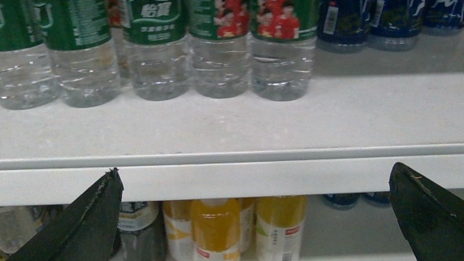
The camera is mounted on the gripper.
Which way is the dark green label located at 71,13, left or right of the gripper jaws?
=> Left.
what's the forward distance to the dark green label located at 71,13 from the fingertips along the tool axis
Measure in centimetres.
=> 20.1 centimetres.
